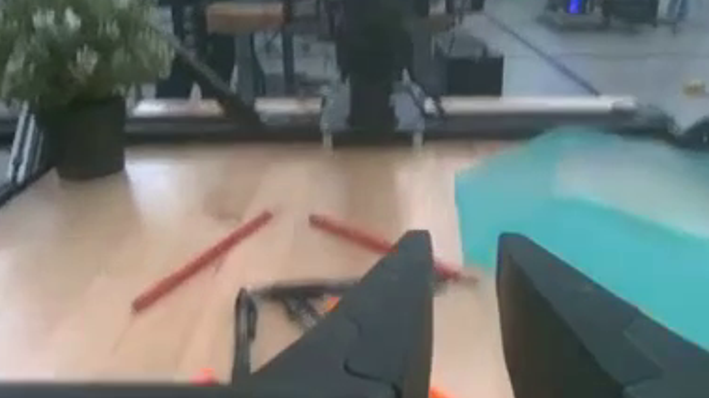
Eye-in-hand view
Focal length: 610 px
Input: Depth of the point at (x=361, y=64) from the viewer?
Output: ~71.2 cm
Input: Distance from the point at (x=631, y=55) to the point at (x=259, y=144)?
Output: ~428.3 cm
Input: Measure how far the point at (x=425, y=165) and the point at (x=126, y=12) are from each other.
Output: ~34.4 cm
